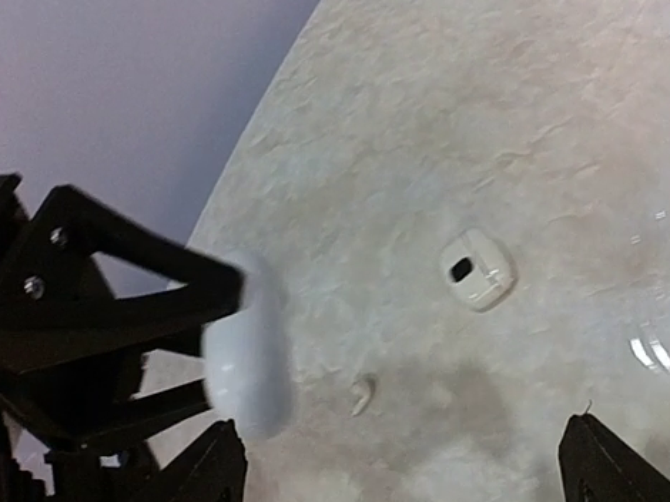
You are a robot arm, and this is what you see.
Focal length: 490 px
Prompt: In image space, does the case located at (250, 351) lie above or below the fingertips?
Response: above

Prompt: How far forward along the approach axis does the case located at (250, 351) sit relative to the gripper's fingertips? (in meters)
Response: 0.037

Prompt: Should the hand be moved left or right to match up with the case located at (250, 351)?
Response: left

